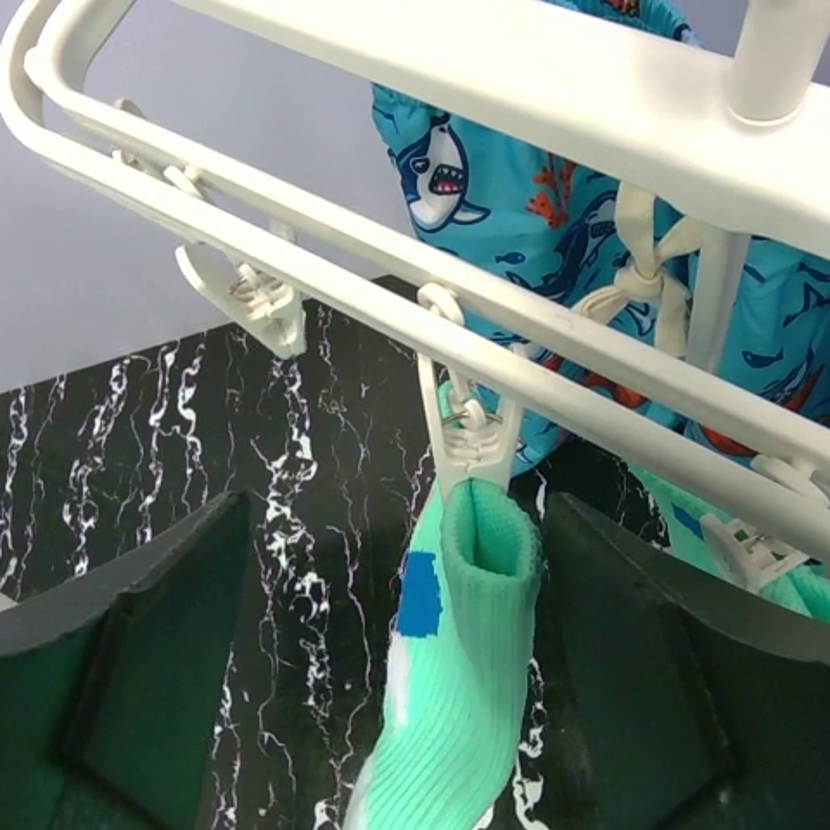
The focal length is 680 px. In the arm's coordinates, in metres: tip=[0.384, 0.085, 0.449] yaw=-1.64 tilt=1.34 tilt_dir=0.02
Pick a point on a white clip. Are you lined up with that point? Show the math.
White clip: at (474, 441)
Going straight down, the gripper lands at: (610, 677)
Offset right in the image ~ 0.022 m (measured in the arm's xy plane; from this camera angle, the point appears left of the landing spot)
Offset up in the image ~ 0.008 m
Image right, in the arm's axes = (cos(yaw), sin(yaw)) = (cos(-1.64), sin(-1.64)) = (-0.069, -0.998)
Image up, in the arm's axes = (-sin(yaw), cos(yaw)) = (0.998, -0.069)
Move = offset right * image right + offset up * image up = 0.022 * (-0.069, -0.998) + 0.008 * (0.998, -0.069) = (0.006, -0.023) m
Goal = tip + move = (0.384, 0.085) + (0.006, -0.023) = (0.390, 0.062) m
Length of the move = sqrt(0.006**2 + (-0.023)**2) = 0.024 m
Lined up (within 0.02 m)? 0.024 >= 0.02, so no
